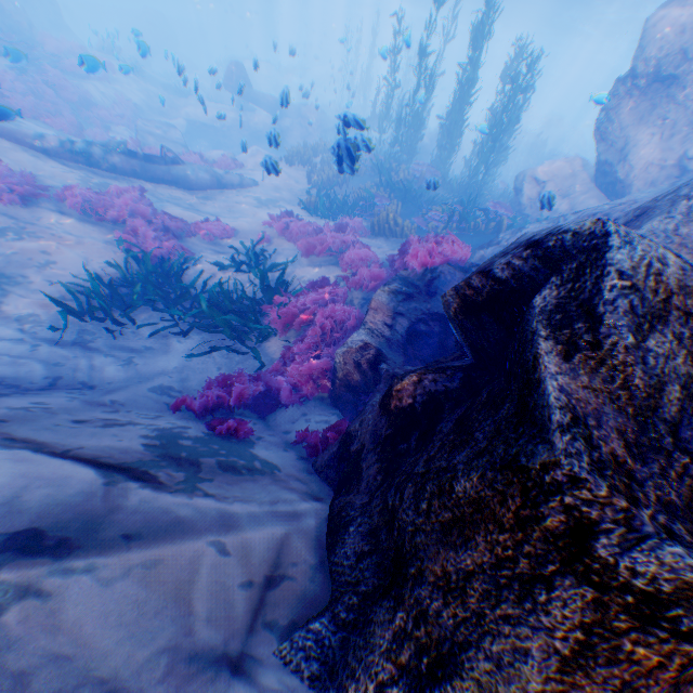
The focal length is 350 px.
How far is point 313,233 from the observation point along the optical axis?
34.3ft

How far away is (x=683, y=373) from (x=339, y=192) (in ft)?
51.0

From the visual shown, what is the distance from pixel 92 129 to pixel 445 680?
2457 cm

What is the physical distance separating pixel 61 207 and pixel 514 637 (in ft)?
37.9

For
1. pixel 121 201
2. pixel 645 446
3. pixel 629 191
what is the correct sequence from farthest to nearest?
pixel 629 191, pixel 121 201, pixel 645 446

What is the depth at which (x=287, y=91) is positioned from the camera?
29.4ft

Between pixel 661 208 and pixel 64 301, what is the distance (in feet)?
31.2

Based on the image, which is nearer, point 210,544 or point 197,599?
point 197,599

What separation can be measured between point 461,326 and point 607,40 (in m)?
62.0

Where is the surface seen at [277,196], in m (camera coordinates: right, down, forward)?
(-2.81, -6.13, 14.16)

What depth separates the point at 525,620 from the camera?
1.26 meters

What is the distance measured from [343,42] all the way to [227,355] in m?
17.1

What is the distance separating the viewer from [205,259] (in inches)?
354

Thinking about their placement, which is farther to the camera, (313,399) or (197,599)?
(313,399)

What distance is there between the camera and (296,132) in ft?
78.0

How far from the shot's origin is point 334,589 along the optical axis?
2004mm

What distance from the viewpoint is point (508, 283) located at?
2.32 metres

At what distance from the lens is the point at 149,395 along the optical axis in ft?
16.3

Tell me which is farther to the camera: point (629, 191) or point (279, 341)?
point (629, 191)

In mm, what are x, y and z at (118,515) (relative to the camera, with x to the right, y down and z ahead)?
(-1180, 877, 1794)

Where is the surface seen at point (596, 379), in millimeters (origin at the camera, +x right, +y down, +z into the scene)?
(1147, 152, 1592)

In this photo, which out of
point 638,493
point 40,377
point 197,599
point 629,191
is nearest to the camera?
point 638,493

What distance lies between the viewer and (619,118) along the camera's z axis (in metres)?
11.2
